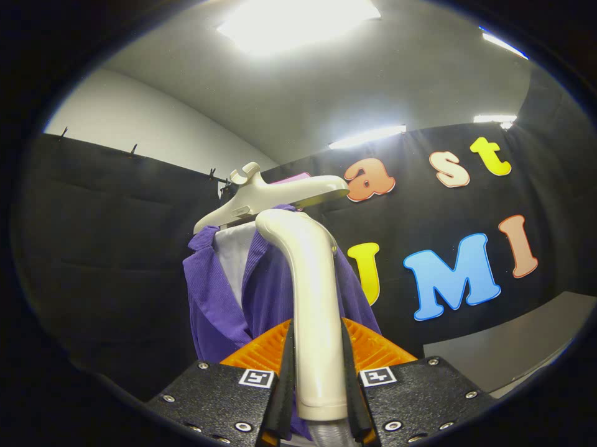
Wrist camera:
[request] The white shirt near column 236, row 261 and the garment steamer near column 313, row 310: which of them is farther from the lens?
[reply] the white shirt
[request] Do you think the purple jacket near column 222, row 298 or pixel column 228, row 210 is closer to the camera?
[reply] the purple jacket near column 222, row 298
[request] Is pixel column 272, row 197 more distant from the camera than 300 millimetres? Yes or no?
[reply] yes
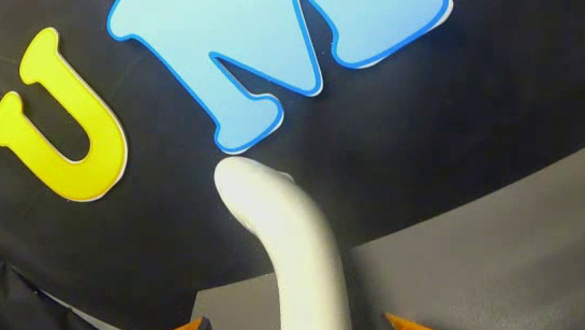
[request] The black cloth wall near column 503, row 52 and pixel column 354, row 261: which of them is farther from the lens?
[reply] the black cloth wall near column 503, row 52
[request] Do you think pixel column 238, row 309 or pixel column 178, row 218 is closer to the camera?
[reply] pixel column 238, row 309
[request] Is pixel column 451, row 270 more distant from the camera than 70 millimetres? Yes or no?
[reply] yes
